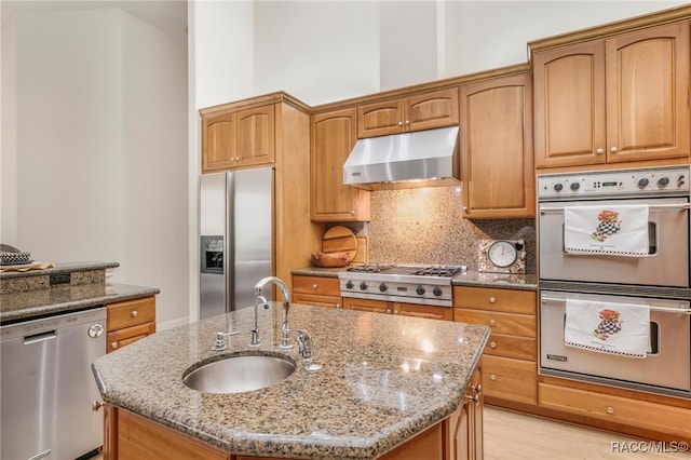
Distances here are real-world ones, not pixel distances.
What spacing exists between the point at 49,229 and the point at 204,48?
2509 millimetres

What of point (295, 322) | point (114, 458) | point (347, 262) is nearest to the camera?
point (114, 458)

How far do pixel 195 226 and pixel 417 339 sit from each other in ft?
9.33

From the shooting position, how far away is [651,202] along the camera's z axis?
208 centimetres

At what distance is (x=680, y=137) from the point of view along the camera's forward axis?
2.05 m

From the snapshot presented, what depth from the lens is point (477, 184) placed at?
9.30 ft

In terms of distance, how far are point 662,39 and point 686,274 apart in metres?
1.35

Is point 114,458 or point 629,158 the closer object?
point 114,458

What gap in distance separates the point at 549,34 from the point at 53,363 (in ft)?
13.2

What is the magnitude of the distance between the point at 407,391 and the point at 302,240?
8.70 ft

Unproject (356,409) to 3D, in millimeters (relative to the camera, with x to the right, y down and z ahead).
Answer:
(25, 399, 807)

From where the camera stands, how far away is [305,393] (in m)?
0.89

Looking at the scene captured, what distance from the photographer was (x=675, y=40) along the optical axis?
2.07 meters

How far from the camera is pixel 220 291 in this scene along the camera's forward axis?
333 centimetres

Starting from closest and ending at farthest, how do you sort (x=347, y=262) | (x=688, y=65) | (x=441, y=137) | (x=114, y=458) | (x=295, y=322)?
(x=114, y=458) → (x=295, y=322) → (x=688, y=65) → (x=441, y=137) → (x=347, y=262)

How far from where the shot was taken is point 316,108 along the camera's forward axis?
3.55 meters

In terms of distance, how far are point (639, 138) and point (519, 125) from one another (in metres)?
0.73

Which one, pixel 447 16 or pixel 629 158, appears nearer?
pixel 629 158

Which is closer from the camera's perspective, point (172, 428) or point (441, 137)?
point (172, 428)

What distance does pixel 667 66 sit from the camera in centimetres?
209

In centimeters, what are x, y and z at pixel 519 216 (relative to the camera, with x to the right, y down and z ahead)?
(130, -10, 272)

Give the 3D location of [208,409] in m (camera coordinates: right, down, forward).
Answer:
(-0.31, 0.40, 0.81)

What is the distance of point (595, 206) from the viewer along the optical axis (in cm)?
221
